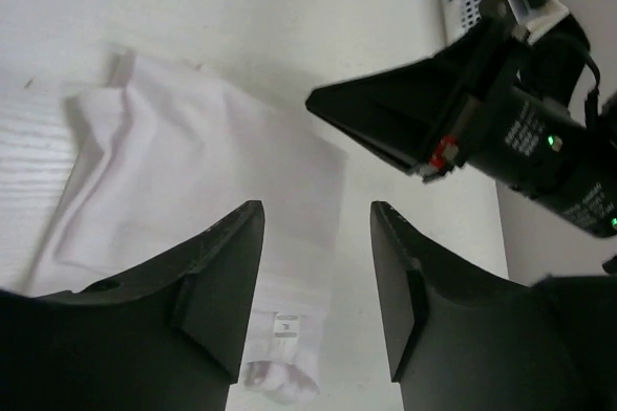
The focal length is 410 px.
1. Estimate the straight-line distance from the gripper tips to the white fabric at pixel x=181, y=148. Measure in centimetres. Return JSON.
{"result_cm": 14.1}
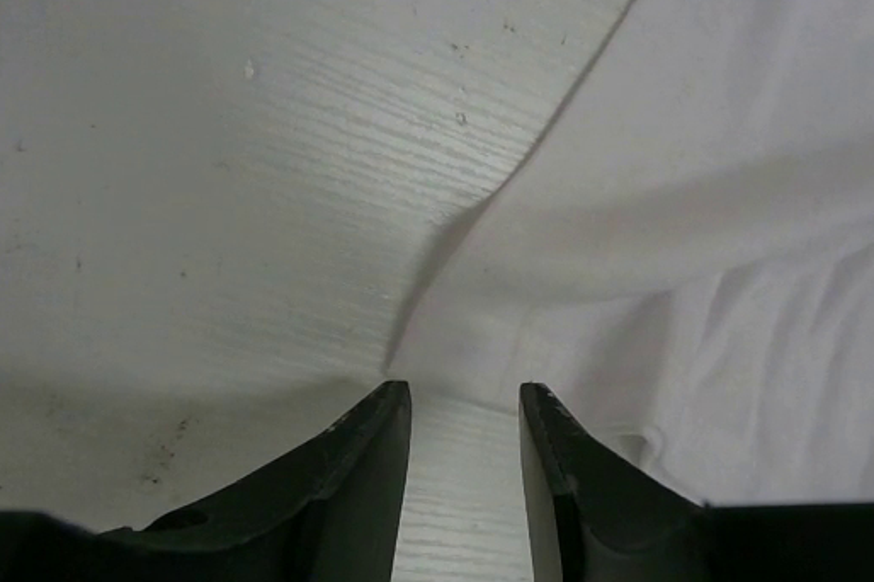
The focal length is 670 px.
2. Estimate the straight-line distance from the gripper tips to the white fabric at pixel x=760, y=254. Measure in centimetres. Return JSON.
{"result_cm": 11.9}
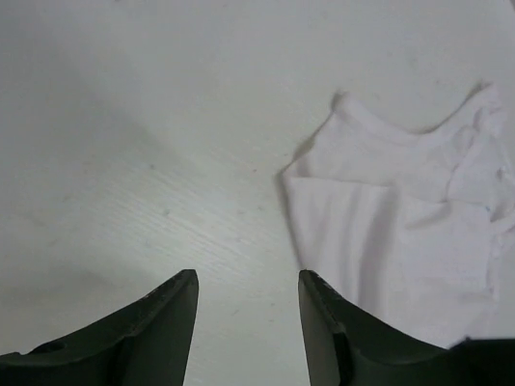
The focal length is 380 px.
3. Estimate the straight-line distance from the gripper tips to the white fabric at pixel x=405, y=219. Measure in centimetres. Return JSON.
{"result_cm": 22.1}
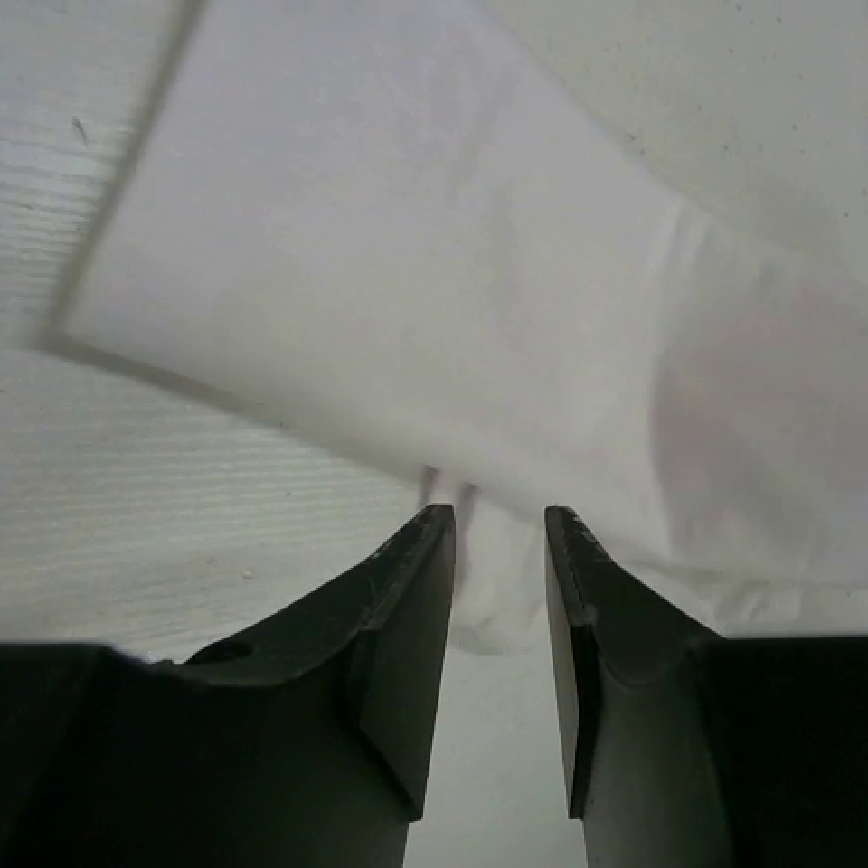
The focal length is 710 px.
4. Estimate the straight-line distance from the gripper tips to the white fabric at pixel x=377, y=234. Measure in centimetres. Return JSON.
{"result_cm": 10.5}
